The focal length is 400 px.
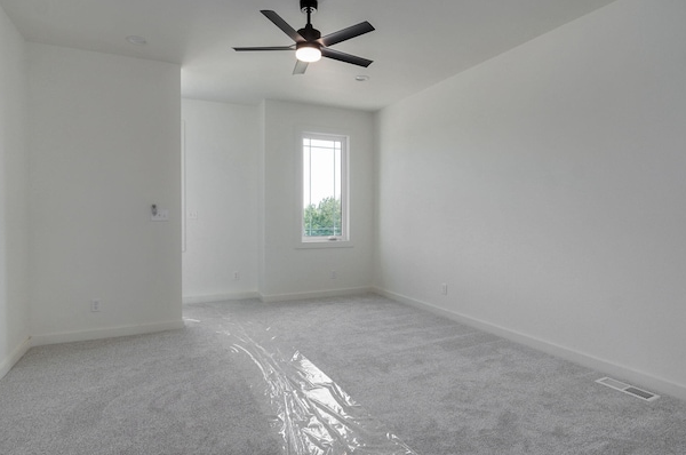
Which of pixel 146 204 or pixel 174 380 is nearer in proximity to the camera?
pixel 174 380

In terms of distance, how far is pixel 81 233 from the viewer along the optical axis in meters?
3.79

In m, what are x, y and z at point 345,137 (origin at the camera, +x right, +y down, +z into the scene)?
(0.04, -1.34, 5.95)

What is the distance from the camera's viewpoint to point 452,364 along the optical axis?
3.19 meters

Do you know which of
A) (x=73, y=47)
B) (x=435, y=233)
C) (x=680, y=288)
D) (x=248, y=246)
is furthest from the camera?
(x=248, y=246)

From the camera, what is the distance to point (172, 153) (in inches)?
163

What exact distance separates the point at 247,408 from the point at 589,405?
212cm

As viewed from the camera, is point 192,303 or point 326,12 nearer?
point 326,12

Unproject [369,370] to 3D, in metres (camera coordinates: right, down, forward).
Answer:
(0.20, 1.08, 3.04)

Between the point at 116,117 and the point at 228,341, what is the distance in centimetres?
242

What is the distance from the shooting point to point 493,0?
2.87m

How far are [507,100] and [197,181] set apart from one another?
3.92 meters

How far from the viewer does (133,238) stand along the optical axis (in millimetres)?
3990

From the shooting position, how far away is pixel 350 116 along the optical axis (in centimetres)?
591

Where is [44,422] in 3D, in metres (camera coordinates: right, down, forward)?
(-1.70, 1.11, 2.29)

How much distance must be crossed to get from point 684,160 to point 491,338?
6.92 ft

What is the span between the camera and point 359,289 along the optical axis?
6.02 meters

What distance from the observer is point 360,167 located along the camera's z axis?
19.7ft

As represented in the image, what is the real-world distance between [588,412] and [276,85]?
4.30m

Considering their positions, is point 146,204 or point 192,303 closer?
point 146,204

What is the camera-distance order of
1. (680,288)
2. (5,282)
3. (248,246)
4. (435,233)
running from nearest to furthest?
(680,288), (5,282), (435,233), (248,246)

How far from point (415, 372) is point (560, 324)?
1354 mm

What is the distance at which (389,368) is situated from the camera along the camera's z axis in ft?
10.1
